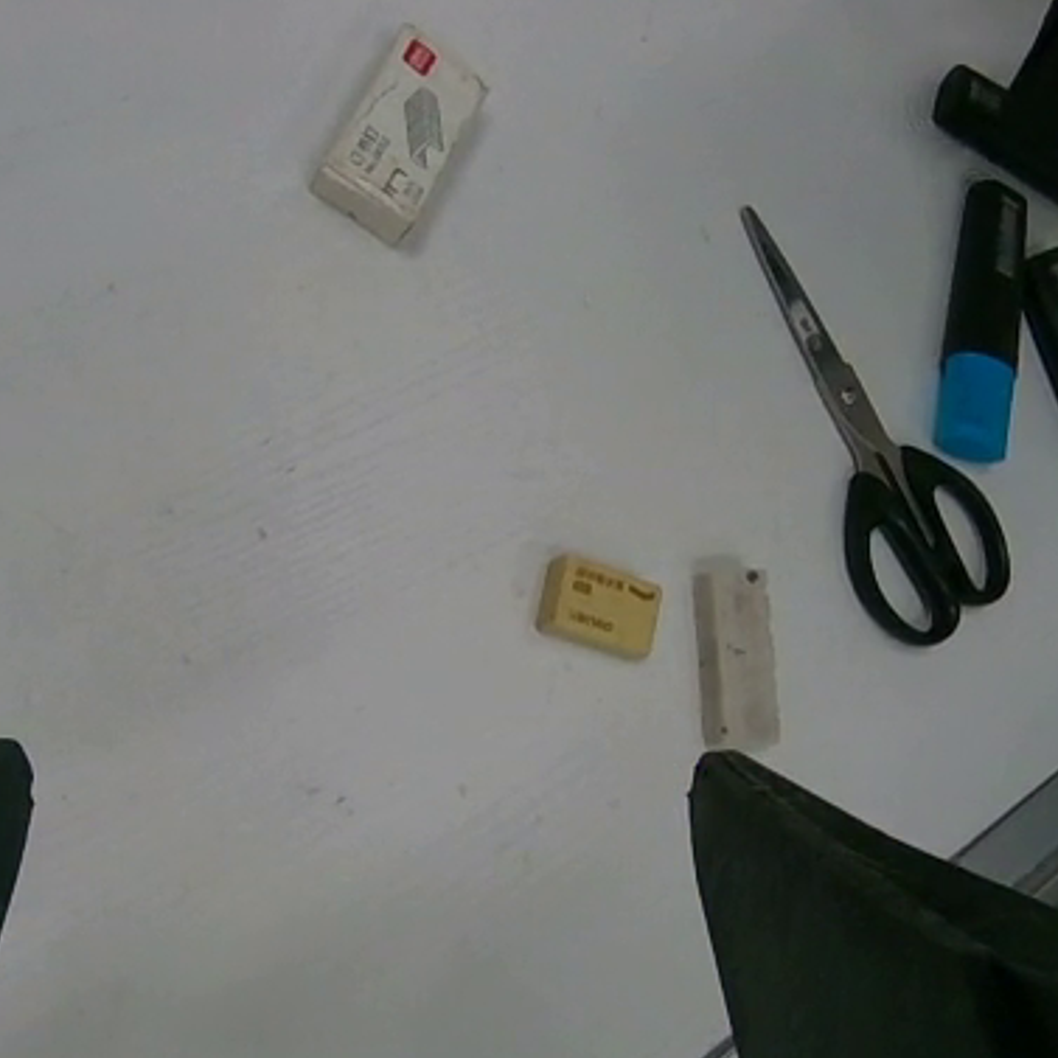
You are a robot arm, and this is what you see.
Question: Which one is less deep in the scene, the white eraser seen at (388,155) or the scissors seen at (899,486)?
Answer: The white eraser.

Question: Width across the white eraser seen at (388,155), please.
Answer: ~28mm.

